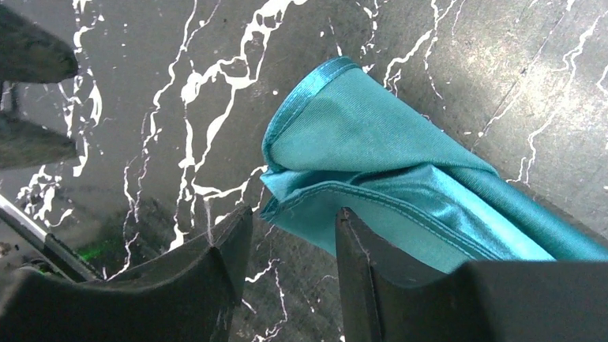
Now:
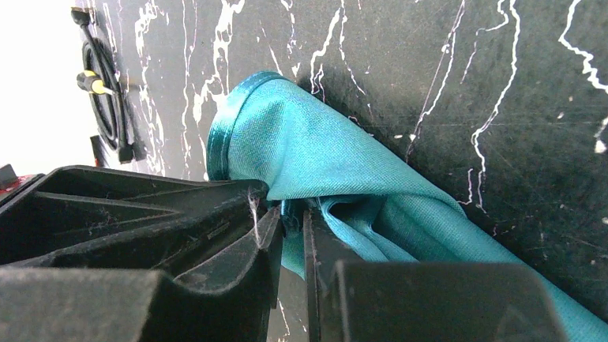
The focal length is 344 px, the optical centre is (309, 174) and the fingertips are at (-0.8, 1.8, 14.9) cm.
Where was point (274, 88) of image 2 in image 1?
[362, 76]
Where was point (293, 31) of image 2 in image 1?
[372, 36]
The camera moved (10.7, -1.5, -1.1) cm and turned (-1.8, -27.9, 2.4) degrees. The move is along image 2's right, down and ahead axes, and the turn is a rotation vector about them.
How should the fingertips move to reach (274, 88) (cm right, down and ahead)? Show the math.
Same point in image 1: (362, 76)
Lens distortion: small
With the camera's turn undone = (362, 76) rotated by (1.8, 27.9, -2.4) degrees = (561, 33)
Parallax in x = 561 − 274 = 287 px
Pixels from centre = 561 − 309 = 252 px
Depth = (focal length × move right − pixels from centre × move ahead) ÷ parallax = (344 × 10.7 − 252 × (-1.1)) ÷ 287 = (3680.8 − (-277.2)) ÷ 287 = 3958 ÷ 287 = 13.8 cm
Right of the camera = (x − centre x) × depth ÷ focal length = (274 − 309) × 13.8 ÷ 344 = -1.4 cm
Down from the camera = (y − centre y) × depth ÷ focal length = (88 − 174) × 13.8 ÷ 344 = -3.4 cm
Offset = (right, down, depth) − fingertips = (-1.4, -3.4, 13.8) − (-0.8, 1.8, 14.9) = (-0.6, -5.2, -1.1) cm
Between the fingers? no
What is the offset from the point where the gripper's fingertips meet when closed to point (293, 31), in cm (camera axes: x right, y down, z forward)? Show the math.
Same point in image 1: (372, 36)
Lens distortion: small
With the camera's turn undone = (372, 36) rotated by (1.8, 27.9, -2.4) degrees = (575, -21)
Parallax in x = 575 − 293 = 282 px
Pixels from centre = 575 − 309 = 266 px
Depth = (focal length × move right − pixels from centre × move ahead) ÷ parallax = (344 × 10.7 − 266 × (-1.1)) ÷ 282 = (3680.8 − (-292.6)) ÷ 282 = 3973.4 ÷ 282 = 14.1 cm
Right of the camera = (x − centre x) × depth ÷ focal length = (293 − 309) × 14.1 ÷ 344 = -0.7 cm
Down from the camera = (y − centre y) × depth ÷ focal length = (31 − 174) × 14.1 ÷ 344 = -5.9 cm
Offset = (right, down, depth) − fingertips = (-0.7, -5.9, 14.1) − (-0.8, 1.8, 14.9) = (0.1, -7.7, -0.8) cm
Between the fingers? no
